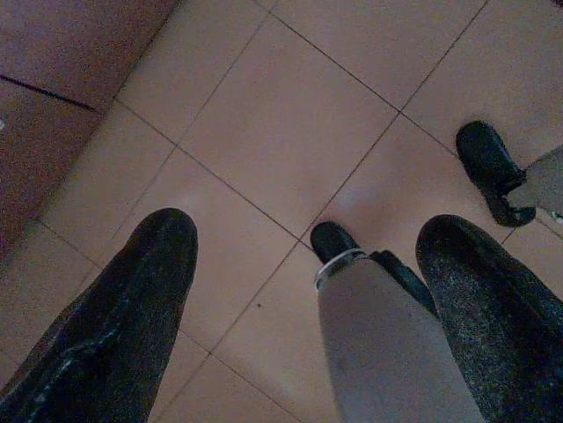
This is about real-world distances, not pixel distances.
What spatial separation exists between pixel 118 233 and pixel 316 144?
436 millimetres

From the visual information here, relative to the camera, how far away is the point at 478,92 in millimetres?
621

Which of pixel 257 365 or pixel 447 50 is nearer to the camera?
pixel 447 50

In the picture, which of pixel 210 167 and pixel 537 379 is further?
pixel 210 167

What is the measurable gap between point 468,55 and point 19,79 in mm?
691

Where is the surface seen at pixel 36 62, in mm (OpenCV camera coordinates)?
(-323, -196, 453)

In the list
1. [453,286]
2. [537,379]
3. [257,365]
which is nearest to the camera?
[537,379]

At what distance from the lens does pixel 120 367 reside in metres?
0.06

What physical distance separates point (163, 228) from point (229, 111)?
0.61m

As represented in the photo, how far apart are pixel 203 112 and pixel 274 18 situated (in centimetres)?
21.2

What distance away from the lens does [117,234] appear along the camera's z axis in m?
0.71

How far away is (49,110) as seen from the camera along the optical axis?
0.53 meters

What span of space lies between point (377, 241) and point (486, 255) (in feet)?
2.02

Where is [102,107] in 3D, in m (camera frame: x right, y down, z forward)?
(-0.329, -0.191, 0.630)

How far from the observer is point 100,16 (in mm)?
491

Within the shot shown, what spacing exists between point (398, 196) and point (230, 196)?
319 millimetres

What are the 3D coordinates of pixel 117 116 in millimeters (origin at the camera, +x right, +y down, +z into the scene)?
(-325, -186, 677)

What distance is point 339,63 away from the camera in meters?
0.63

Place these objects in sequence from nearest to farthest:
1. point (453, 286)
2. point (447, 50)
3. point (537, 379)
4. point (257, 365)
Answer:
point (537, 379), point (453, 286), point (447, 50), point (257, 365)

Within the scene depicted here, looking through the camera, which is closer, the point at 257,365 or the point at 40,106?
the point at 40,106

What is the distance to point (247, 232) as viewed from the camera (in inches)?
27.22

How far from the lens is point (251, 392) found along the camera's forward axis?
0.74 m

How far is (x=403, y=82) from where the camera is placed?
628 millimetres
